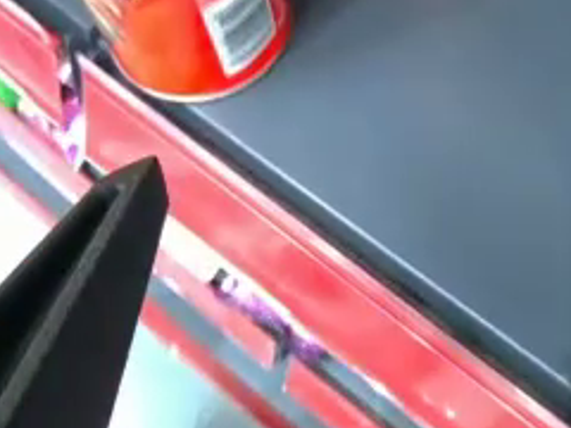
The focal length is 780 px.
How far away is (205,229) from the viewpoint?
0.947ft

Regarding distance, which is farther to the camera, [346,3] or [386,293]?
[346,3]

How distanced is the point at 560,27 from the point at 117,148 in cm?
17.0

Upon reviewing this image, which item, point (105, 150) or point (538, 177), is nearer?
point (538, 177)

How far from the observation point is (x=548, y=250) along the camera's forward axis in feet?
0.766

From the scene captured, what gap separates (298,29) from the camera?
0.289 meters

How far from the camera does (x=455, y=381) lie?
23.3 cm

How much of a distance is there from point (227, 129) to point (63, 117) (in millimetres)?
90

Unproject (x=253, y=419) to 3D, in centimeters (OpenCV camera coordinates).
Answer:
(-4.2, 29.5, 114.0)

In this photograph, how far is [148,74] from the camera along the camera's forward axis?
0.264 m

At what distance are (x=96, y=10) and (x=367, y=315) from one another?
12.5 centimetres

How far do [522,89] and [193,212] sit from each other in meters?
0.124

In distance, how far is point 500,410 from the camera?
8.81 inches

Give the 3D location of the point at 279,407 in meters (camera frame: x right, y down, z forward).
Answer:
(-0.004, 0.260, 1.060)

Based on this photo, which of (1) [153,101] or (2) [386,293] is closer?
(2) [386,293]

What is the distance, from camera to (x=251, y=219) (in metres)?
0.268

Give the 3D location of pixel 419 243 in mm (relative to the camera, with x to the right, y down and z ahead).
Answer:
(42, 9, 241)

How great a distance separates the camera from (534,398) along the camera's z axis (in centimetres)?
21.5

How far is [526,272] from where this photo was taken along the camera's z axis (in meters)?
0.232

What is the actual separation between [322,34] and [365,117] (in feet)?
0.134

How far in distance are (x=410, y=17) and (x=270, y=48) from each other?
2.23 inches
